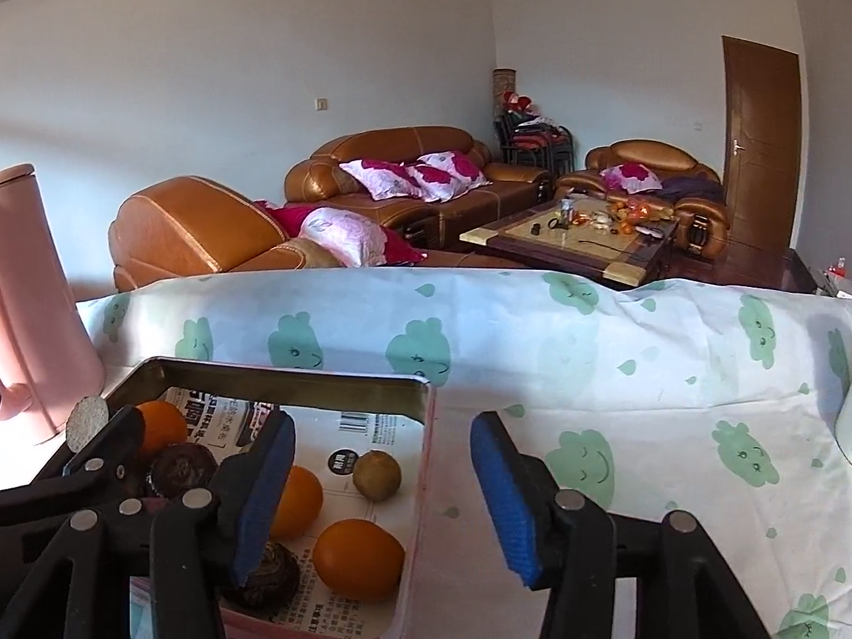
The distance from the coffee table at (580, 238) to the small brownish-green fruit at (377, 475) is 1668 millimetres.
Comparing the coffee table and the small brownish-green fruit, the more distant object is the coffee table.
Edge to edge, the small brownish-green fruit spans 27 millimetres.
